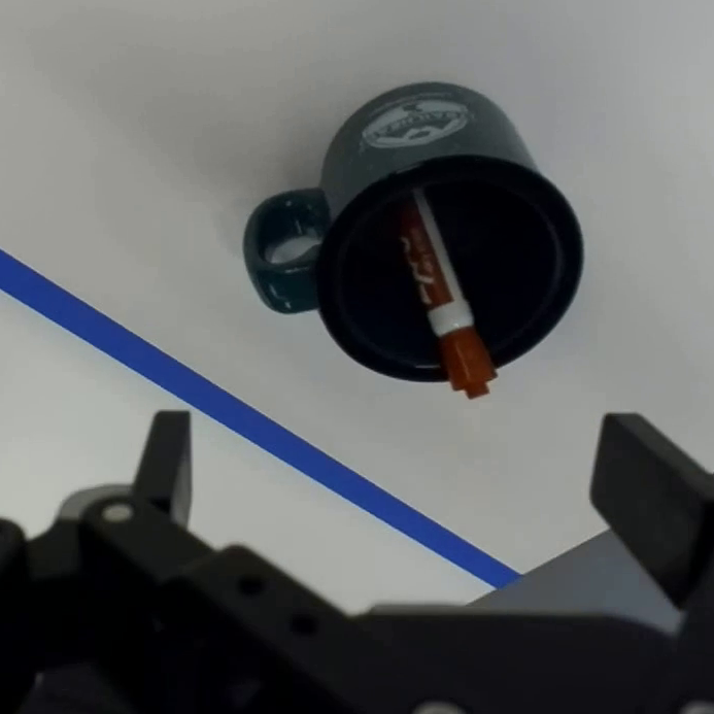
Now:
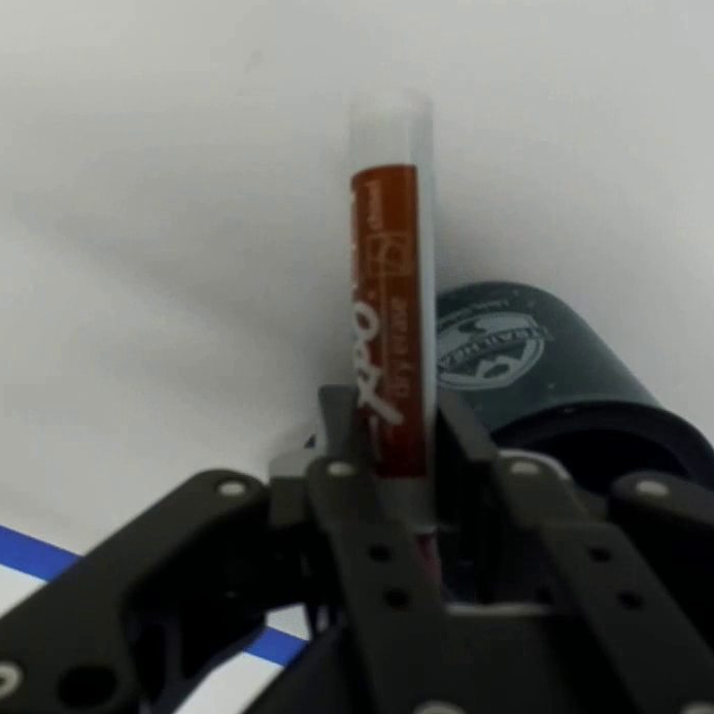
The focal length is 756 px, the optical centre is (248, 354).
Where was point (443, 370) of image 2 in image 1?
[379, 135]
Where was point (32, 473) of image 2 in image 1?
[29, 203]
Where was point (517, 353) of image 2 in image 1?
[441, 125]
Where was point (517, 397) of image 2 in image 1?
[426, 152]
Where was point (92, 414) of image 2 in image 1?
[86, 154]
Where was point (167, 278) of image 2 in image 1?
[163, 31]
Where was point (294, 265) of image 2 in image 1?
[274, 36]
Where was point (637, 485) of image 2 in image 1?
on the gripper
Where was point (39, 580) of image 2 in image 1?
[25, 307]
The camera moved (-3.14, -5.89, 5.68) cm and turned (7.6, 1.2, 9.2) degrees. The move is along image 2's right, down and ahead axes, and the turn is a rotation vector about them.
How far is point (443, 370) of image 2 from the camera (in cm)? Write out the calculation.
Same point in image 1: (379, 135)
Lens distortion: small
With the camera's turn undone = (379, 135) rotated by (-7.6, -1.2, -9.2) degrees = (332, 224)
Shift in y = 224 - 370 = -146 px
Pixels from centre = 224 - 354 = -130 px
Depth = (focal length * move down - pixels from centre * move ahead) / shift = (756 * (-5.89) - (-130) * 5.68) / (-146) = (-4452.84 - (-738.4)) / (-146) = -3714.44 / (-146) = 25.4 cm
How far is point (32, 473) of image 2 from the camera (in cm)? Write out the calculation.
Same point in image 1: (29, 203)
Lens distortion: small
With the camera's turn undone = (29, 203) rotated by (-7.6, -1.2, -9.2) degrees = (2, 342)
Shift in y = 342 - 473 = -131 px
Pixels from centre = 342 - 354 = -12 px
Depth = (focal length * move down - pixels from centre * move ahead) / shift = (756 * (-5.89) - (-12) * 5.68) / (-131) = (-4452.84 - (-68.16)) / (-131) = -4384.68 / (-131) = 33.5 cm
